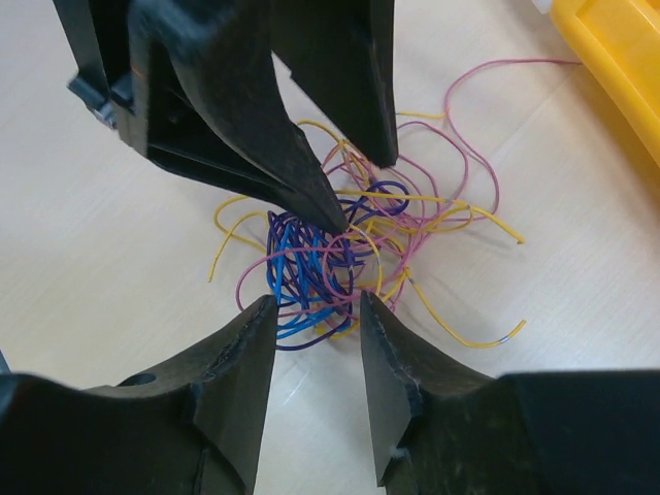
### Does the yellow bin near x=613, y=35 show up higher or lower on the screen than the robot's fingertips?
Higher.

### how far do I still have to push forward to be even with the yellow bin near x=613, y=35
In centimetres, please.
Roughly 10.2 cm.

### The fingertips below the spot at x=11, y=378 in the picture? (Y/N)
N.

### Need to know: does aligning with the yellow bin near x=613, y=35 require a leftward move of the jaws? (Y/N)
N.

